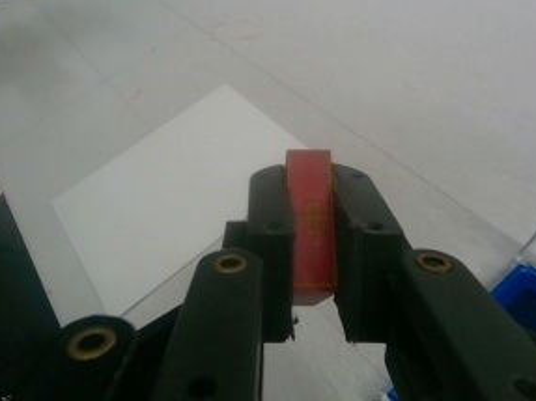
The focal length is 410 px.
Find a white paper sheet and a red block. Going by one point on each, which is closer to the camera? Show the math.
White paper sheet: at (146, 211), depth ≈ 25.0 cm
Red block: at (307, 163), depth ≈ 10.6 cm
Depths: 10.6 < 25.0
Closer to the camera: red block
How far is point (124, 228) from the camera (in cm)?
24.6
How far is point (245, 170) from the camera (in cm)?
25.3
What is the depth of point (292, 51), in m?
0.31
